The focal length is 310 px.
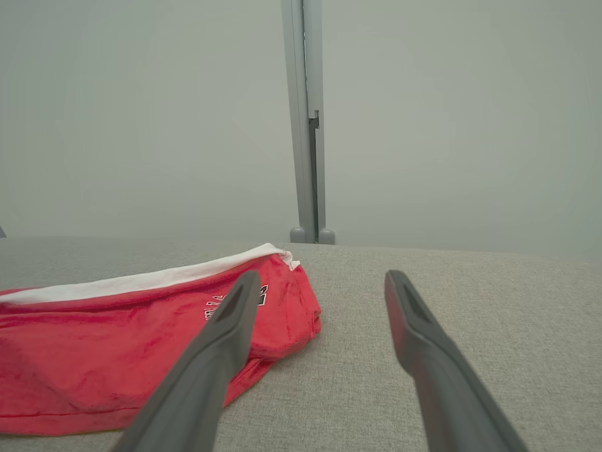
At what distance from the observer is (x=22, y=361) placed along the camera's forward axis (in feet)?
0.653

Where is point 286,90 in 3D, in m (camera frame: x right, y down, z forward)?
(-0.028, -0.270, 0.646)

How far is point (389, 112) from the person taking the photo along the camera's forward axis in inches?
24.27

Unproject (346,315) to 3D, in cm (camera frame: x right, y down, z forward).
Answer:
(4.2, 8.3, 28.0)

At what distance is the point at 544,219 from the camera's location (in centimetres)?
63.1

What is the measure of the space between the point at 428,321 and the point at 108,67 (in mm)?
846

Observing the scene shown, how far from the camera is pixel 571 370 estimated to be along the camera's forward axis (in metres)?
0.212

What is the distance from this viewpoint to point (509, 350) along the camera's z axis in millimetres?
233

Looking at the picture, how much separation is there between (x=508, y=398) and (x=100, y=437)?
0.274 m

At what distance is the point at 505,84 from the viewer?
0.551 metres

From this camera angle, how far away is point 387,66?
0.584 meters

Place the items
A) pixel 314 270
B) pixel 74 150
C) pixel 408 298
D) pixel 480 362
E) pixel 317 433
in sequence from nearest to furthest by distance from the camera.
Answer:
pixel 408 298
pixel 317 433
pixel 480 362
pixel 314 270
pixel 74 150

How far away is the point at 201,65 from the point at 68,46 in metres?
0.305

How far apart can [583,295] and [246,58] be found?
2.166 ft

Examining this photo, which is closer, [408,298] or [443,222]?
[408,298]

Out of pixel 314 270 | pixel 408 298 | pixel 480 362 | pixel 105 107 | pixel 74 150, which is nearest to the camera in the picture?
pixel 408 298

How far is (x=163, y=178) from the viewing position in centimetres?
79.1

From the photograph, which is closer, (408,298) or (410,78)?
(408,298)

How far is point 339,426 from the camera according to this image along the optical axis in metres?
0.186

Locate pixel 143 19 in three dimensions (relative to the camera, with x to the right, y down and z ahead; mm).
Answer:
(-310, -406, 645)

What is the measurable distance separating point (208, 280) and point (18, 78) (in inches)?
32.66

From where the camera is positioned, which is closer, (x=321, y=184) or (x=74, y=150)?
(x=321, y=184)

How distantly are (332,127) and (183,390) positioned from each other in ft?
2.106
